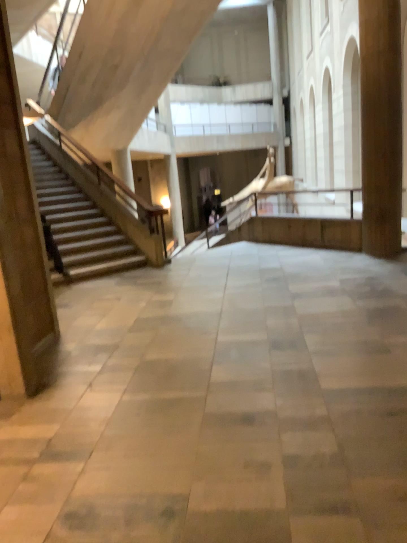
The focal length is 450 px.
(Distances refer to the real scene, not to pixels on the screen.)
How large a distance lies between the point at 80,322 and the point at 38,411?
1771 mm

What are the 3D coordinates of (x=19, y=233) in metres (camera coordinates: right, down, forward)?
(-1.52, -0.27, 3.75)

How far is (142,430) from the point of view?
276 cm

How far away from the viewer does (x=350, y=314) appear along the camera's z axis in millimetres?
4410

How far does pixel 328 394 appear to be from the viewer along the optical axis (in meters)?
2.97

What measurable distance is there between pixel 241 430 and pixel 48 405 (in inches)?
54.8

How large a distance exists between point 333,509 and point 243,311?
2865 millimetres

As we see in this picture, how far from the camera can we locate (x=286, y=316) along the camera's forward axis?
456 centimetres

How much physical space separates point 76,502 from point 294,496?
104 centimetres

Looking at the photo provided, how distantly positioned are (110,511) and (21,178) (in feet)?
9.72

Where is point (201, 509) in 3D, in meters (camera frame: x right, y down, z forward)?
(-0.01, 1.11, 2.08)

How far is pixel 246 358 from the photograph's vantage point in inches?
143

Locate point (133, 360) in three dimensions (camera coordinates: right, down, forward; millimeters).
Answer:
(-577, 794, 3795)

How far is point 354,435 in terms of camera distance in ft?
8.28

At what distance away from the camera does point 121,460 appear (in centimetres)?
248

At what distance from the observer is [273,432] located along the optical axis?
2.62m

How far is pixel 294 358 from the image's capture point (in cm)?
356

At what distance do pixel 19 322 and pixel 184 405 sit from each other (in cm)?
130
